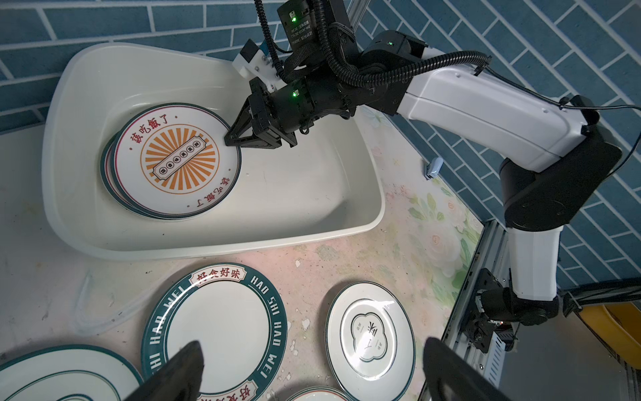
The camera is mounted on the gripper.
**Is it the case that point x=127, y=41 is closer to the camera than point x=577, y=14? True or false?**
true

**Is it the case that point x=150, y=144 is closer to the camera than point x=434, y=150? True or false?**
true

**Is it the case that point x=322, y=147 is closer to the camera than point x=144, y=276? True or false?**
false

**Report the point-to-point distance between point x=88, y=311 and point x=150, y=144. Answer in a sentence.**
The straight-line distance between point x=88, y=311 and point x=150, y=144 is 9.2 in.

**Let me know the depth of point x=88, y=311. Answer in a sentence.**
From the viewpoint of this photo, point x=88, y=311 is 10.8 in away.

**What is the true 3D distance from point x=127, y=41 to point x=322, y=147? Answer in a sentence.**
Measured in 3D, the distance from point x=127, y=41 to point x=322, y=147 is 14.6 in.

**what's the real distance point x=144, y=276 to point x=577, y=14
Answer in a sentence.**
From point x=144, y=276 to point x=577, y=14 it is 34.9 in.

